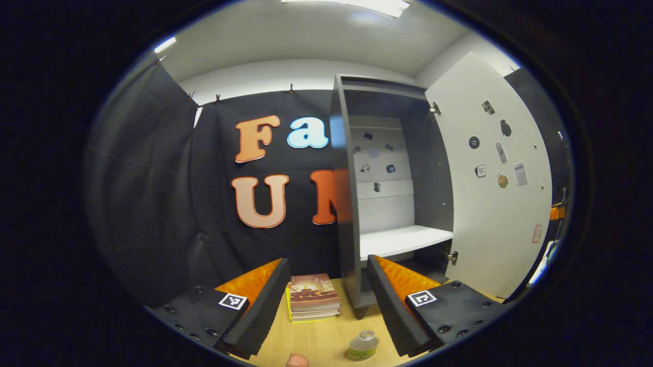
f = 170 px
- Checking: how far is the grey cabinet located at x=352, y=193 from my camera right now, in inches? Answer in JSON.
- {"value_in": 15.6}
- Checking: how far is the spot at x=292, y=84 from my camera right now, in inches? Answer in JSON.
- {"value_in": 39.7}
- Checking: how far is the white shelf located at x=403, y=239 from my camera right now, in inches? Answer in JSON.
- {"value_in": 18.8}
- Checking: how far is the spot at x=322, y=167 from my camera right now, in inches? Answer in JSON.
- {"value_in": 35.3}
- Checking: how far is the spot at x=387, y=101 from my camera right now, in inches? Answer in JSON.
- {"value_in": 22.4}
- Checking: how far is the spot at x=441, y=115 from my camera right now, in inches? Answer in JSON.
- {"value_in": 17.0}
